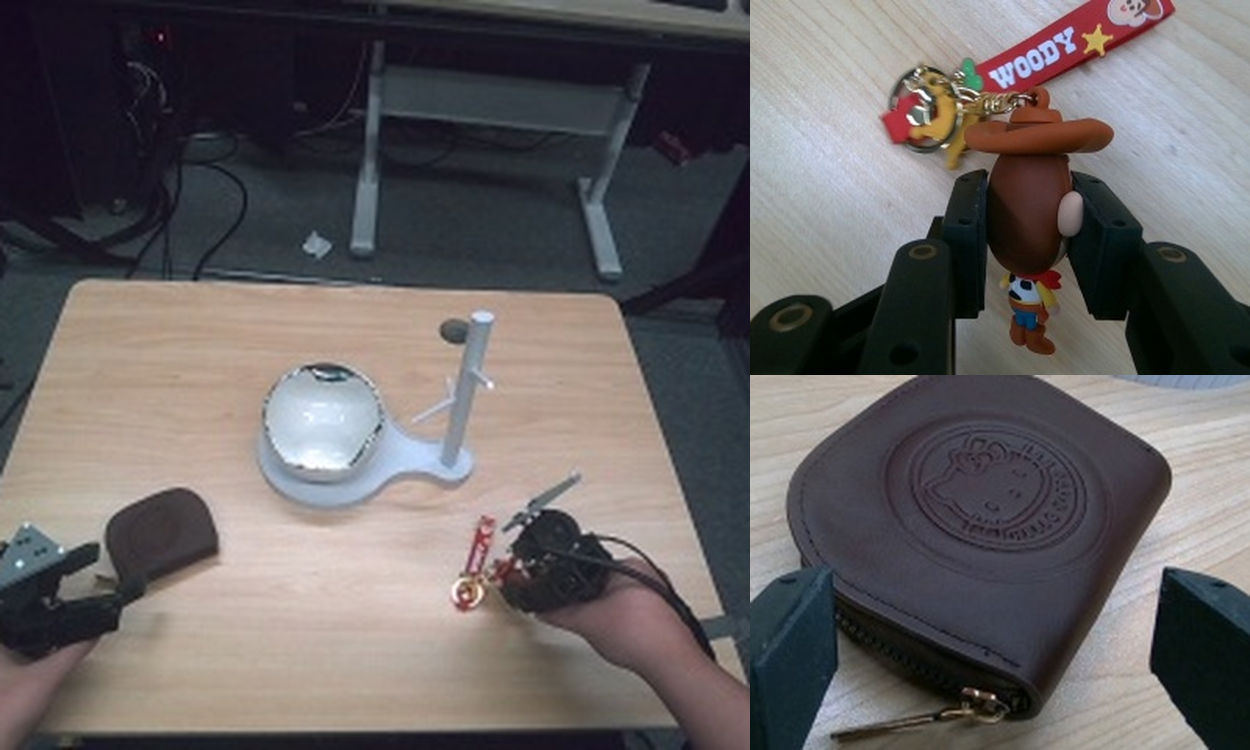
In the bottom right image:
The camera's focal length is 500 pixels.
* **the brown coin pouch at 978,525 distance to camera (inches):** 5.1
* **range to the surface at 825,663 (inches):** 3.4
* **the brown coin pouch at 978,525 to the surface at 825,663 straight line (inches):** 2.3
